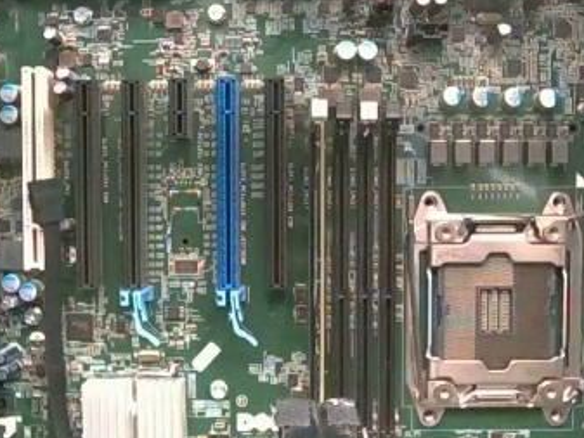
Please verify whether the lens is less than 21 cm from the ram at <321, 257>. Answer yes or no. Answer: no
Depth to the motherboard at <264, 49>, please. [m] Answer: 0.301
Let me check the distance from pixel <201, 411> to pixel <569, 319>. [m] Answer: 0.169
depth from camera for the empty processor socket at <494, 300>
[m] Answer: 0.303
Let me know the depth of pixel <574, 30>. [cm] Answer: 30.2
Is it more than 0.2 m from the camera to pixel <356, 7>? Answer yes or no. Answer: yes
